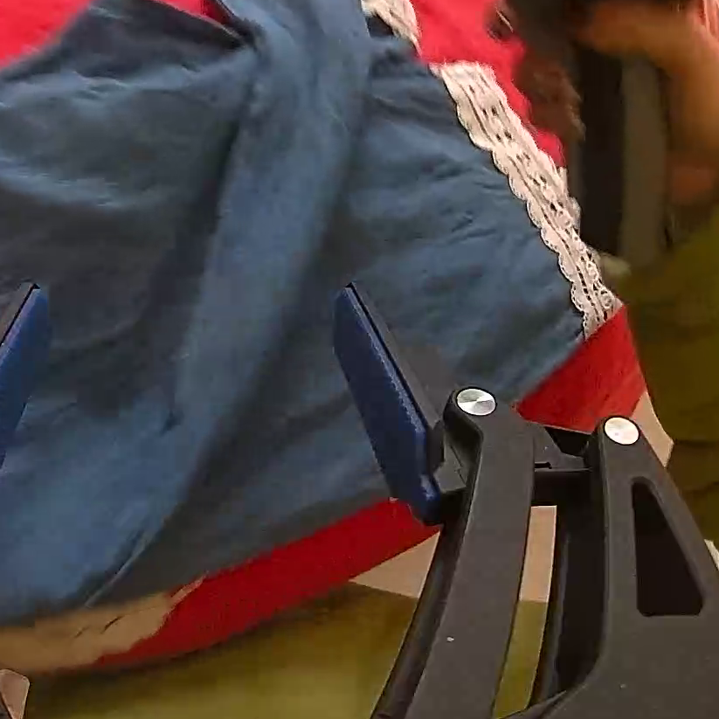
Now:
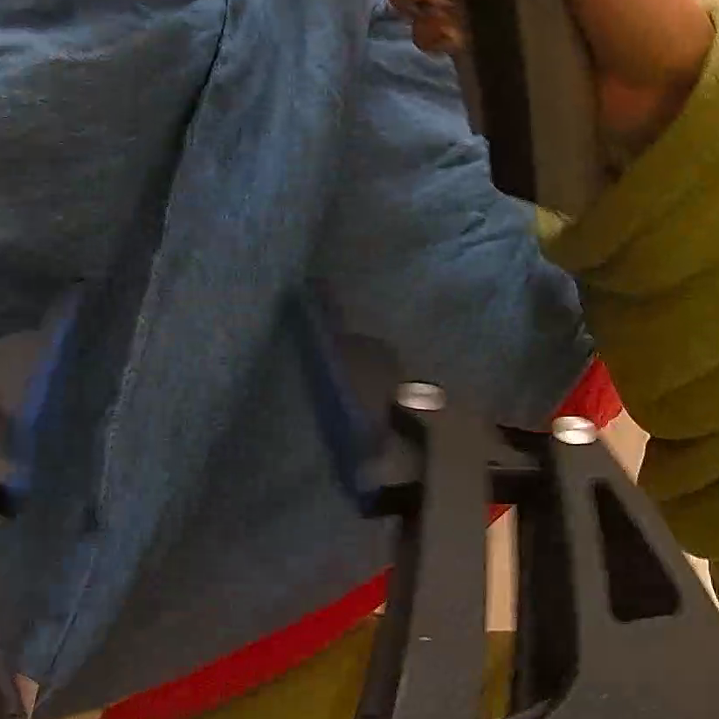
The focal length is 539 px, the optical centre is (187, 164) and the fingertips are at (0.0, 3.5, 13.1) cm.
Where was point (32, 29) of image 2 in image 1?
[113, 77]
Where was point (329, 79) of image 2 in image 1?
[337, 110]
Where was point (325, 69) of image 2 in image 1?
[334, 102]
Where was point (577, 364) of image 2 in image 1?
[564, 339]
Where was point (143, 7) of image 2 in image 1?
[192, 61]
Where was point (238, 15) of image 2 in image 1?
[265, 64]
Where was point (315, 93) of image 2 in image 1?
[327, 120]
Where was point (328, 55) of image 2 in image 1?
[336, 92]
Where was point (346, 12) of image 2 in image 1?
[350, 58]
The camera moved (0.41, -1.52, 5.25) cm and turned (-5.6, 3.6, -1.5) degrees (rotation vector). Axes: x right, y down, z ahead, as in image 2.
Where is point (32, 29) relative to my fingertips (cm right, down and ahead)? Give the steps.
Same point in image 1: (113, 77)
Lens distortion: too large to triangulate
Depth ≈ 15.2 cm
Right of the camera ≈ -4.6 cm
Down from the camera ≈ -4.0 cm
Offset = (right, down, depth) − fingertips = (-4.6, -4.0, 15.2) − (0.0, 3.5, 13.1) = (-4.6, -7.5, 2.1) cm
If I closed now, would that point be between the fingertips? no
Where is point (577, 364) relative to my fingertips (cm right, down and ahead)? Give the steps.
Same point in image 1: (564, 339)
Lens distortion: large, but it has little effect on this depth
With the camera's turn undone = (564, 339) rotated by (5.6, -3.6, 1.5) degrees = (503, 285)
Shift in y = 285 − 364 = -79 px
Pixels from centre = 285 − 164 = 121 px
Depth = (focal length × move down − pixels from centre × move ahead) / shift = (539 × (-1.52) − 121 × 5.25) / (-79) = (-819.28 − 635.25) / (-79) = -1454.53 / (-79) = 18.4 cm
Right of the camera ≈ 17.7 cm
Down from the camera ≈ 9.1 cm
Offset = (right, down, depth) − fingertips = (17.7, 9.1, 18.4) − (0.0, 3.5, 13.1) = (17.7, 5.6, 5.3) cm
If I closed now, would that point be between the fingertips? no
